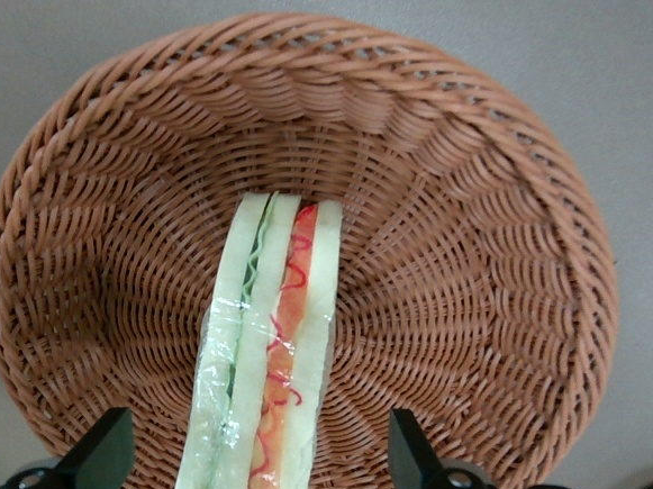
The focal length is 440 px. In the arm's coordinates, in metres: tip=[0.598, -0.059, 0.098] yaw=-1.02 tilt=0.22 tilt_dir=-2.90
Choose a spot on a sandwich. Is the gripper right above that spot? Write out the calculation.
Sandwich: at (264, 371)
Spot straight below the gripper: (264, 415)
Offset right in the picture ≈ -0.001 m
Offset up in the picture ≈ 0.014 m
Picture right, in the arm's axes = (cos(yaw), sin(yaw)) = (cos(-1.02), sin(-1.02)) = (0.523, -0.852)
Picture up, in the arm's axes = (-sin(yaw), cos(yaw)) = (0.852, 0.523)
Move = offset right × picture right + offset up × picture up = -0.001 × (0.523, -0.852) + 0.014 × (0.852, 0.523) = (0.011, 0.008) m
Target = tip + move = (0.598, -0.059) + (0.011, 0.008) = (0.609, -0.051) m
Length of the move = √(0.011² + 0.008²) = 0.014 m
Lined up (within 0.02 m)? 0.014 < 0.02, so yes
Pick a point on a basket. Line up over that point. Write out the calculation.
Basket: at (462, 259)
Spot straight below the gripper: (264, 415)
Offset right in the picture ≈ 0.092 m
Offset up in the picture ≈ 0.034 m
Picture right, in the arm's axes = (cos(yaw), sin(yaw)) = (cos(-1.02), sin(-1.02)) = (0.523, -0.852)
Picture up, in the arm's axes = (-sin(yaw), cos(yaw)) = (0.852, 0.523)
Move = offset right × picture right + offset up × picture up = 0.092 × (0.523, -0.852) + 0.034 × (0.852, 0.523) = (0.077, -0.061) m
Target = tip + move = (0.598, -0.059) + (0.077, -0.061) = (0.675, -0.120) m
Length of the move = √(0.077² + (-0.061)²) = 0.098 m
Lined up before moving (within 0.02 m)? 0.098 ≥ 0.02, so no
